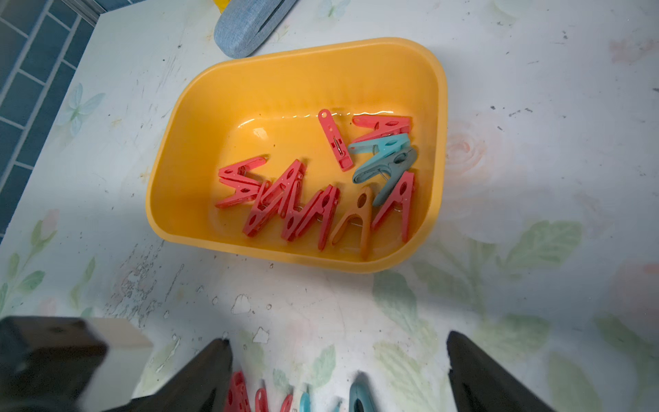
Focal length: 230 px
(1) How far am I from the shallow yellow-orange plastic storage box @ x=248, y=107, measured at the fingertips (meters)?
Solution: roughly 0.254 meters
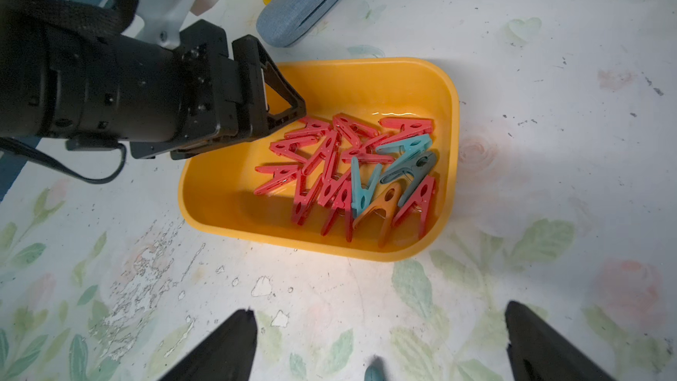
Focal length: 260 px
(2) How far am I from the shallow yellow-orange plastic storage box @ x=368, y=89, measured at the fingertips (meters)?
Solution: roughly 0.225 meters
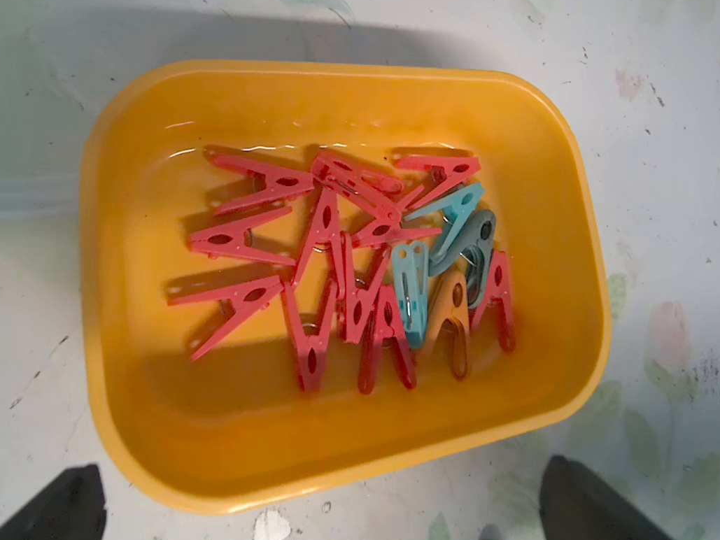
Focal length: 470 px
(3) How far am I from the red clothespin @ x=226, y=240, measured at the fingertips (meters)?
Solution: roughly 0.161 meters
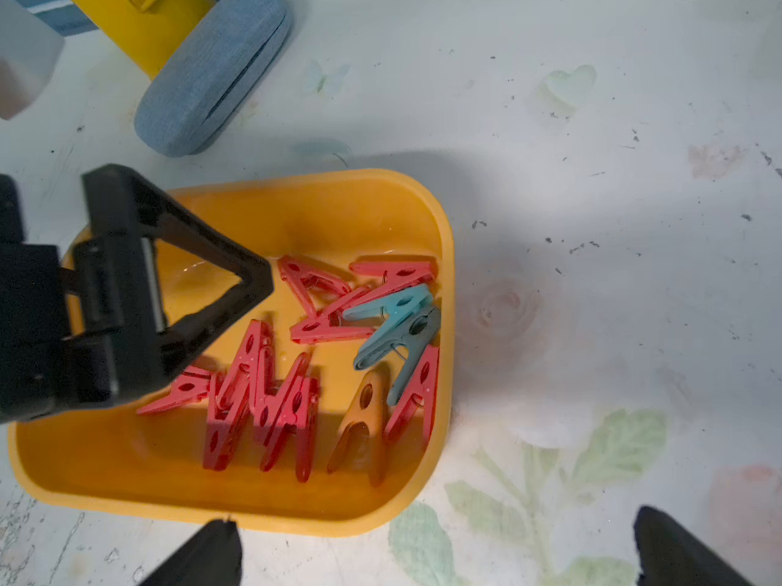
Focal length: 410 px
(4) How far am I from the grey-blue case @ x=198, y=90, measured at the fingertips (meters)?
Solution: roughly 0.358 meters
